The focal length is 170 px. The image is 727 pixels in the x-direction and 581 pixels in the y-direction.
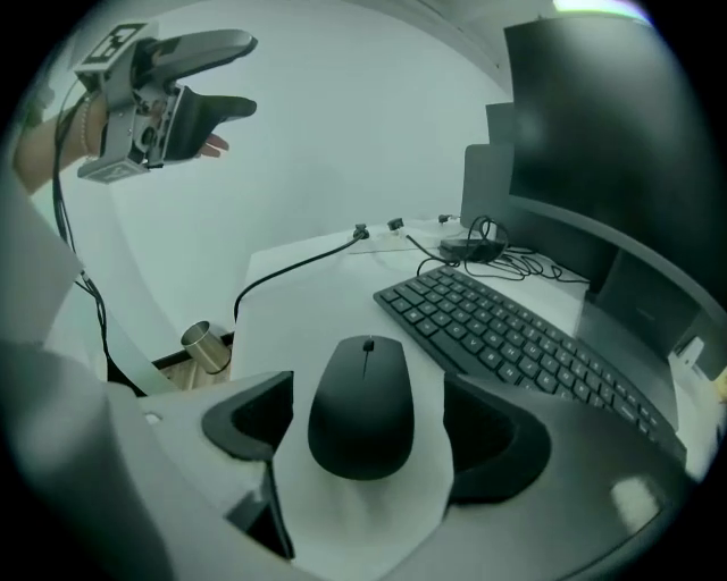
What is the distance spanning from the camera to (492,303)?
0.17 meters

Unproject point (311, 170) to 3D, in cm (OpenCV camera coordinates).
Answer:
(-29.6, -71.6, 86.6)

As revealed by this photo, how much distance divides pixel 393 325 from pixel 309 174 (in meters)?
1.06

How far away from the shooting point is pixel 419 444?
0.274 ft

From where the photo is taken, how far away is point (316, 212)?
3.282 feet

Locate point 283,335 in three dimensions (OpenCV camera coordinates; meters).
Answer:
(-0.085, 0.047, 0.174)

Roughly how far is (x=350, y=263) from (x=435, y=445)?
0.29 metres

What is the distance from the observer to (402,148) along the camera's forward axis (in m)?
1.05

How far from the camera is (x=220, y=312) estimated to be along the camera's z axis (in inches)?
38.17

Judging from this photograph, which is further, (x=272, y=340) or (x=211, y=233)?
(x=211, y=233)

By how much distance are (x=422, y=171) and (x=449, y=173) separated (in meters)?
0.40

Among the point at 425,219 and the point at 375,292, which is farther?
the point at 425,219

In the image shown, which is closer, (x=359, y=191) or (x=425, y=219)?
(x=359, y=191)

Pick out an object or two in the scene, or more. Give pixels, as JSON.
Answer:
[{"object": "mouse", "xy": [364, 398]}]

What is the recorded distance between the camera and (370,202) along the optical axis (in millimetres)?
1147

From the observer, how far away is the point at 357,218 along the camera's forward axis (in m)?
1.15

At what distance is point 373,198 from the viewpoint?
1.14m

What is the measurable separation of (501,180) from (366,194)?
3.119ft
